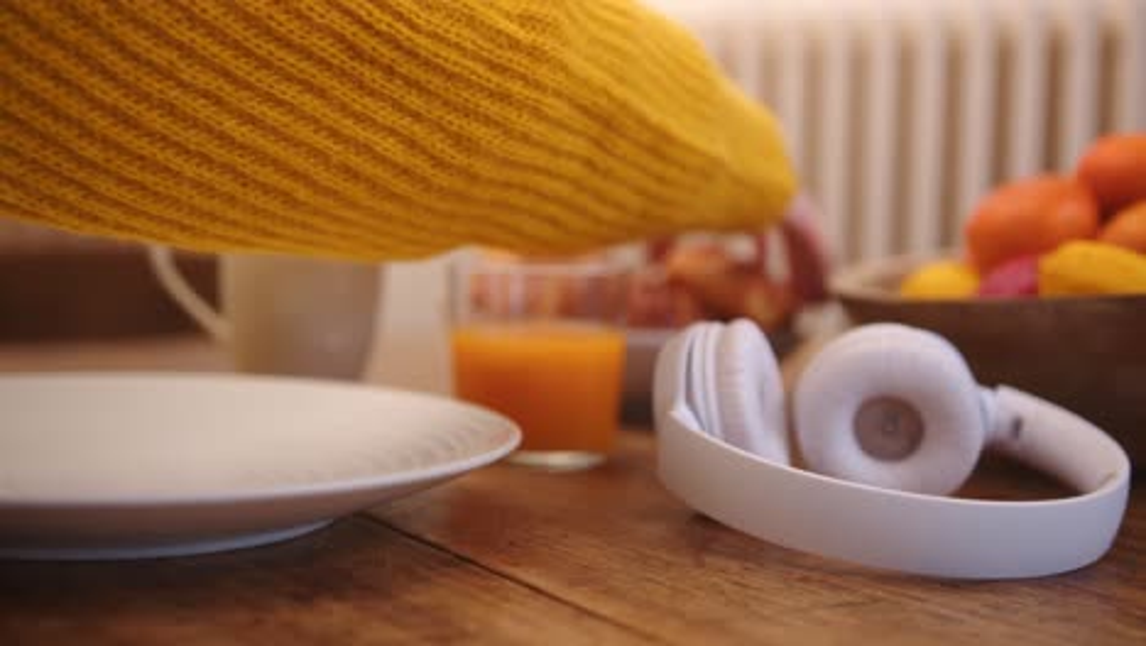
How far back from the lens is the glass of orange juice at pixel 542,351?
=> The glass of orange juice at pixel 542,351 sits about 96.2 centimeters away.
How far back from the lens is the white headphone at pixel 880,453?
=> The white headphone at pixel 880,453 sits about 80.6 centimeters away.
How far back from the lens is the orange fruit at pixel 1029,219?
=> The orange fruit at pixel 1029,219 sits about 96.0 centimeters away.
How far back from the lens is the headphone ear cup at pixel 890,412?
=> The headphone ear cup at pixel 890,412 sits about 80.4 centimeters away.
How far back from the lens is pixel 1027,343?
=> Pixel 1027,343 sits about 89.5 centimeters away.
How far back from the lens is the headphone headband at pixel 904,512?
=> The headphone headband at pixel 904,512 sits about 71.2 centimeters away.
